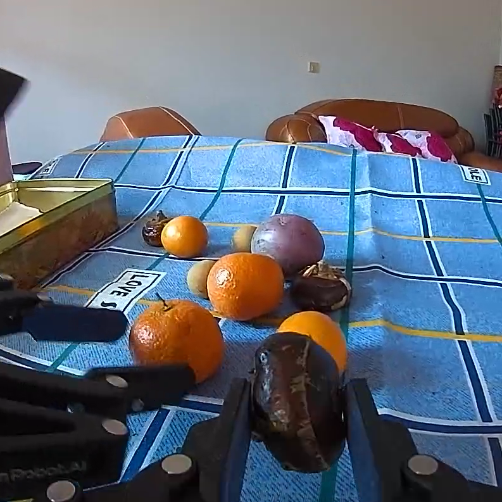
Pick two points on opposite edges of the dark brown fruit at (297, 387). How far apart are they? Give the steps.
Real span ~ 4.2 cm
Opposite edges: (296, 333), (299, 472)
Span in pixels = sqrt((299 - 296)**2 + (472 - 333)**2) = 139 px
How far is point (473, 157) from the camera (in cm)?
313.4
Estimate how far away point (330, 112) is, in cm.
267.6
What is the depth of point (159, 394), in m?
0.138
